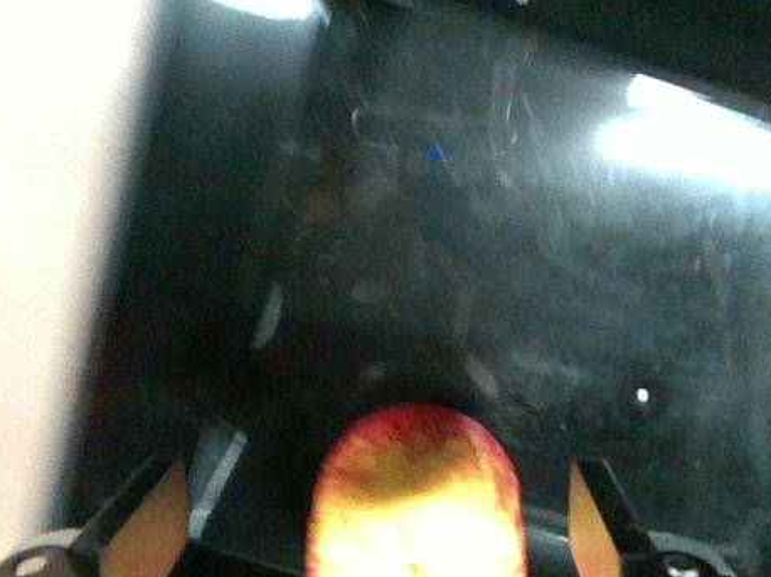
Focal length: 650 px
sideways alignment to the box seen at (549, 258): Right 56 millimeters.
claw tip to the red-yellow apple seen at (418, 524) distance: 24 millimeters.
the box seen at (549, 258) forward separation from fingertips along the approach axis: 71 millimeters.
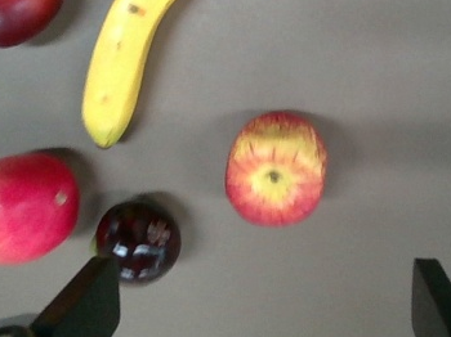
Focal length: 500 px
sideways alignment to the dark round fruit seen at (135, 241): Left 100 millimeters.
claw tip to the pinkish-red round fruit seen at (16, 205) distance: 236 millimeters.
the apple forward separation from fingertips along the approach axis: 149 millimeters.
